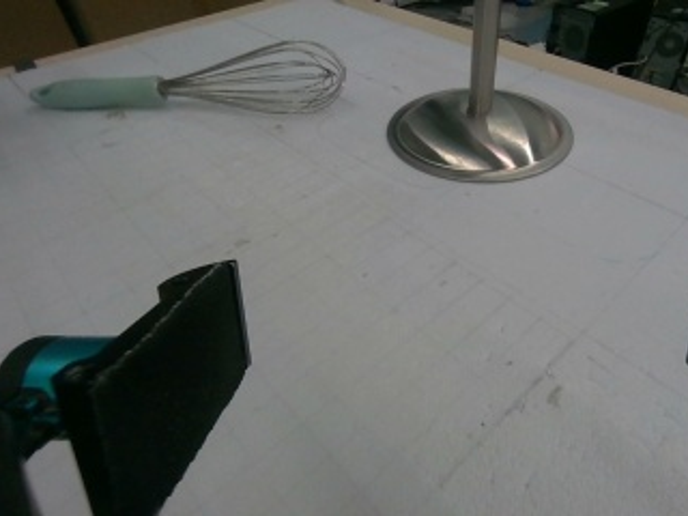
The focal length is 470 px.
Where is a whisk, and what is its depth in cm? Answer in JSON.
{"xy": [192, 82], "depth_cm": 44.2}
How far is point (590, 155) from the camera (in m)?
0.347
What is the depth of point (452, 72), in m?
0.464
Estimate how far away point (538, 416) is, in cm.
20.1
